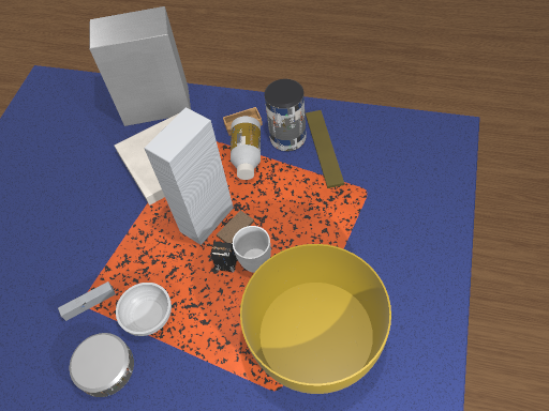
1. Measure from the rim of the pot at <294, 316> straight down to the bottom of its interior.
Approximately 90 millimeters
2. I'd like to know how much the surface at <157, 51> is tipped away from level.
Approximately 90°
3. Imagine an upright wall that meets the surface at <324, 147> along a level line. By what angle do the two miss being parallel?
Approximately 90°
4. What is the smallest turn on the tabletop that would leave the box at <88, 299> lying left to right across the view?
Approximately 30°
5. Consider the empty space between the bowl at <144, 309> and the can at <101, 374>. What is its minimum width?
Approximately 13 millimeters
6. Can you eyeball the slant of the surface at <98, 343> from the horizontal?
Approximately 0°
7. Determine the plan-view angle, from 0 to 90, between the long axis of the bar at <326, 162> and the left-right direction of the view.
Approximately 79°
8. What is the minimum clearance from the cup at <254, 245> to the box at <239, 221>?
Approximately 26 millimeters
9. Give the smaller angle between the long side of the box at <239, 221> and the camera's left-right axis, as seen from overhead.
Approximately 49°
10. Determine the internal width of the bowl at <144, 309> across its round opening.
Approximately 75 millimeters
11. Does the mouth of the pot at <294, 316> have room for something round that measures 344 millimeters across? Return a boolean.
False
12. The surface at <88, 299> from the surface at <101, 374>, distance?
Approximately 129 millimeters
